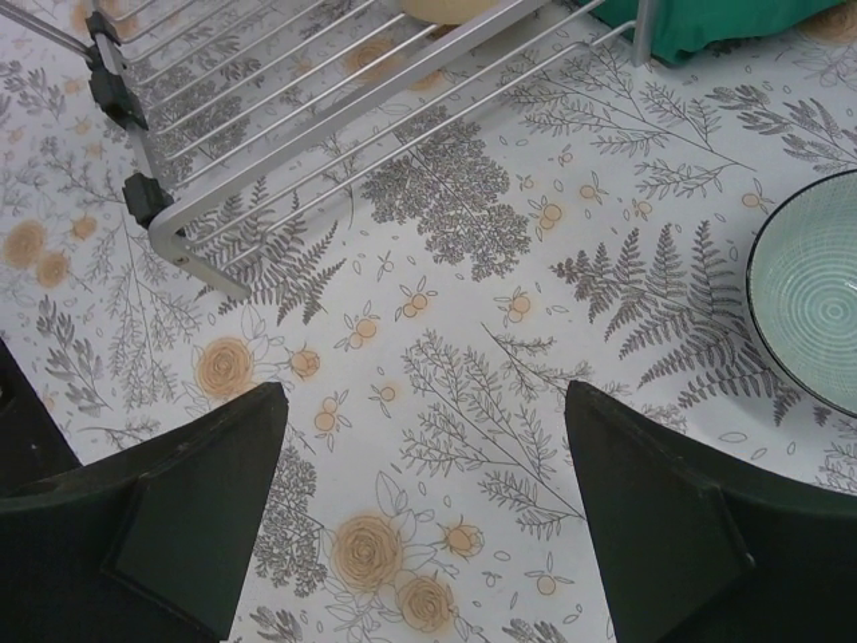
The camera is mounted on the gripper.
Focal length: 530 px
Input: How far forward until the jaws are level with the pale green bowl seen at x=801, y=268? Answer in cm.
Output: About 10.7 cm, forward only.
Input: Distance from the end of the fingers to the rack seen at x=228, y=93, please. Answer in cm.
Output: approx 34.6 cm
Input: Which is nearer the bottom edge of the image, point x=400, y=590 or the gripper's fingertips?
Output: Point x=400, y=590 is closer to the bottom edge than the gripper's fingertips.
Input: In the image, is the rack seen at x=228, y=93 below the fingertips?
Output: No.
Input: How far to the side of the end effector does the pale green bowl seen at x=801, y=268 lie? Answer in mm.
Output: Approximately 185 mm right.
